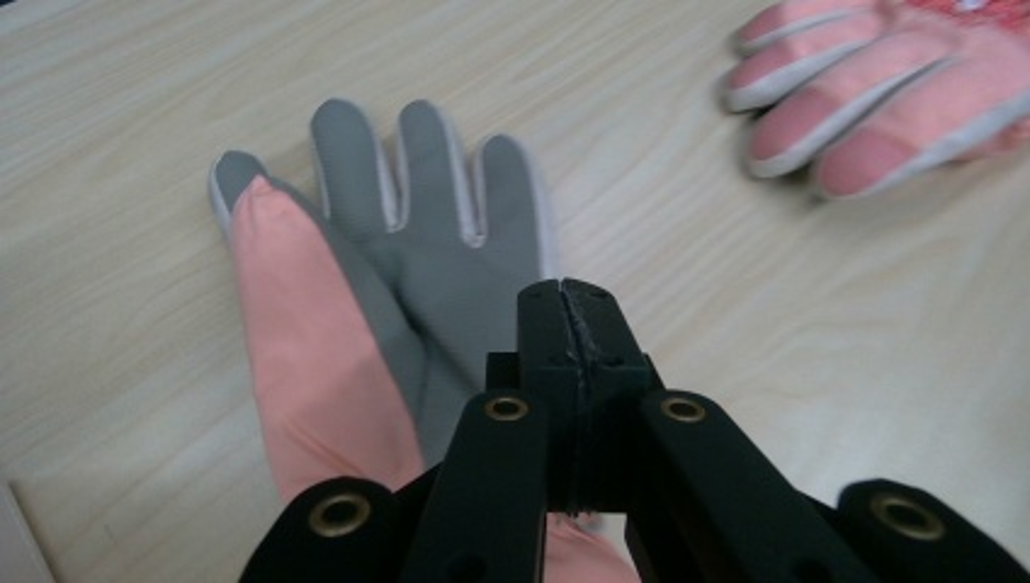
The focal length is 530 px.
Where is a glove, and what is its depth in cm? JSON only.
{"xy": [380, 278], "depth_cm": 16.9}
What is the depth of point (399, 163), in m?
0.196
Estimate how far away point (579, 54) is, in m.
0.256
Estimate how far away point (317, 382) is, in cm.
14.9
